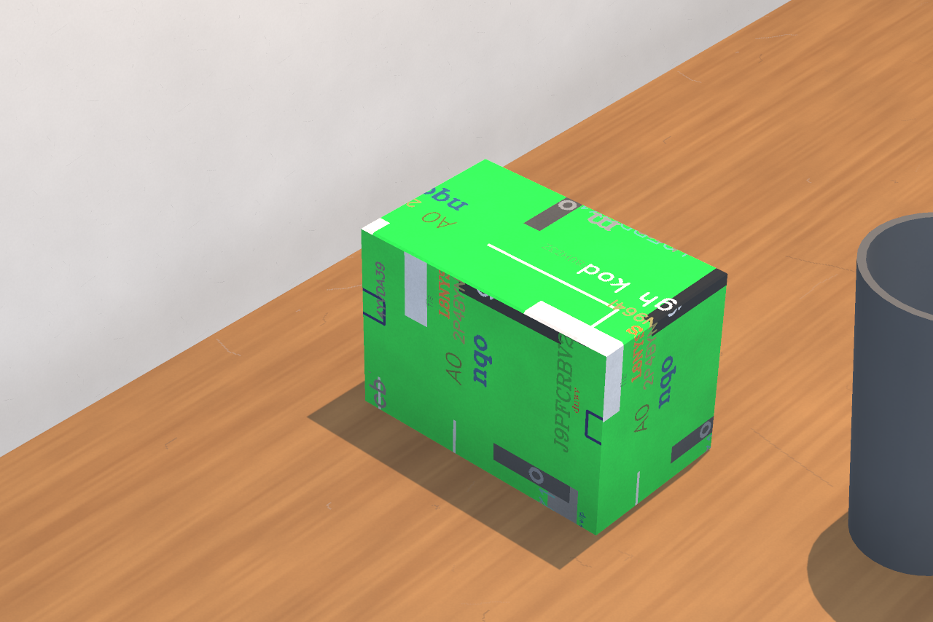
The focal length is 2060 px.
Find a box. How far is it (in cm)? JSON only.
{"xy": [541, 341], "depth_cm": 70.5}
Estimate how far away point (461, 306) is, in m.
0.727
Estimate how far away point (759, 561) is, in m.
0.721
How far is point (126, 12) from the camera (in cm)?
76.9
